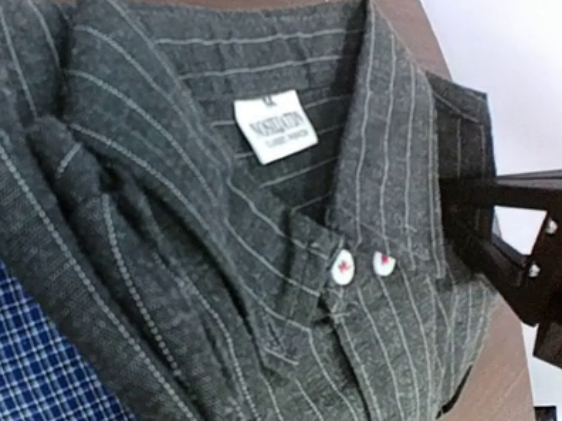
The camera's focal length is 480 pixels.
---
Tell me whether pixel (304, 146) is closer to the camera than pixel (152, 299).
no
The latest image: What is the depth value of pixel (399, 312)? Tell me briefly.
It's 15.9 cm away.
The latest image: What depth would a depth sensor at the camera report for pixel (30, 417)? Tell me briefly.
Its depth is about 15.5 cm.
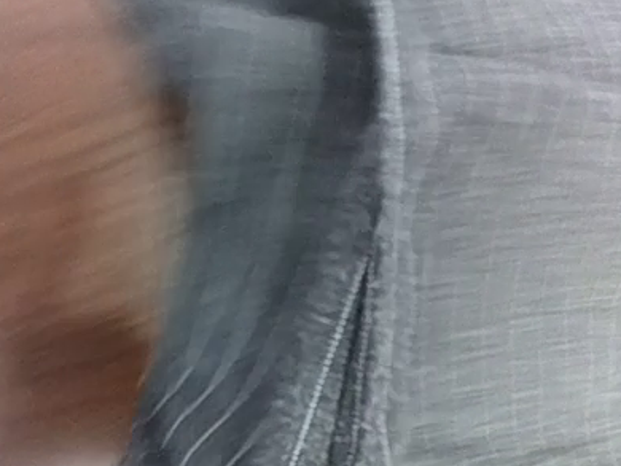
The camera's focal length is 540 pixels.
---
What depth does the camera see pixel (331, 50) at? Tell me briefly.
Depth: 17.1 cm.
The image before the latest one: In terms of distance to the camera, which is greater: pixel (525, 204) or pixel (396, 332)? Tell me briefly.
Pixel (525, 204) is the more distant one.
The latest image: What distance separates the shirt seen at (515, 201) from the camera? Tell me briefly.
About 17.9 cm from the camera.
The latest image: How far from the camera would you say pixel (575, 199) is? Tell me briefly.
18.5 cm or so.
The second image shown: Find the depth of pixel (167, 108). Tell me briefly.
Around 16.2 cm.
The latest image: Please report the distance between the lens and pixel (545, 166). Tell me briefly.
Approximately 18.3 cm.
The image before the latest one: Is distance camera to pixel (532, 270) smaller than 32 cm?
yes
